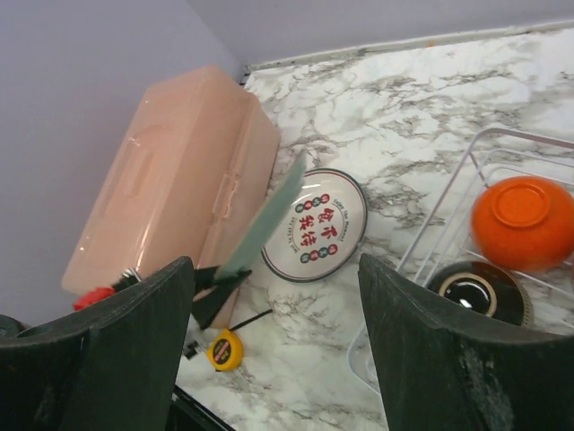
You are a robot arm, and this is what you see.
hand lateral shift for the orange bowl at (523,220) (metres) = right: 0.247
the dark brown bowl at (480,292) fingertip range (metres) = 0.285
fingers to the orange bowl at (523,220) forward along the approach axis (metres) = 0.145
